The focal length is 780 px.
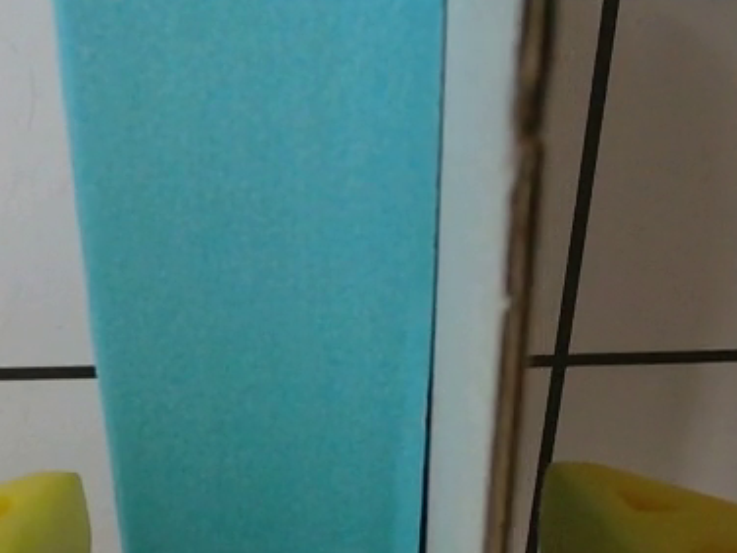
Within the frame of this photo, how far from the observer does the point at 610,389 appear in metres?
0.229

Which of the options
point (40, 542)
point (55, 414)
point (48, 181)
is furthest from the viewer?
point (55, 414)

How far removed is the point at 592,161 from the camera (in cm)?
20.1

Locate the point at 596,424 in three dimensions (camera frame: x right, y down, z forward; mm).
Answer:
(65, 42, 233)

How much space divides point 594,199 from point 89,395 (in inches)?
5.62

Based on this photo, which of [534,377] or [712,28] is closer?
[712,28]

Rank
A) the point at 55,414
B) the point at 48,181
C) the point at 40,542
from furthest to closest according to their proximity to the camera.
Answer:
1. the point at 55,414
2. the point at 48,181
3. the point at 40,542

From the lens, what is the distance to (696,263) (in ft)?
0.714

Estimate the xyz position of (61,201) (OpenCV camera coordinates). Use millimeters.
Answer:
(-75, -18, 182)

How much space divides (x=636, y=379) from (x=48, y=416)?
0.538 ft

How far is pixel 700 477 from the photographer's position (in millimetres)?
247

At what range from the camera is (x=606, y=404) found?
9.11 inches

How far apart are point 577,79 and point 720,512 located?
134mm

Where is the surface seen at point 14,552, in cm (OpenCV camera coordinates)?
(-3.3, 2.6, 7.2)

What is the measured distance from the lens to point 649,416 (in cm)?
23.5

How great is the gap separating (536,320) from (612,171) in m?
0.044

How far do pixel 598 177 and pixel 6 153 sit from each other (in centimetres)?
14.7

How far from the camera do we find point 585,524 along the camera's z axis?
0.273 ft

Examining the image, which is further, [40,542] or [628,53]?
[628,53]

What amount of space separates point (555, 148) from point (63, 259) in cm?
12.7

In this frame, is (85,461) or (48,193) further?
(85,461)

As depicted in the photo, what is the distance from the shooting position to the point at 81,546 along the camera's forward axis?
0.305 ft

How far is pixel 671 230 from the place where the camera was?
212 mm
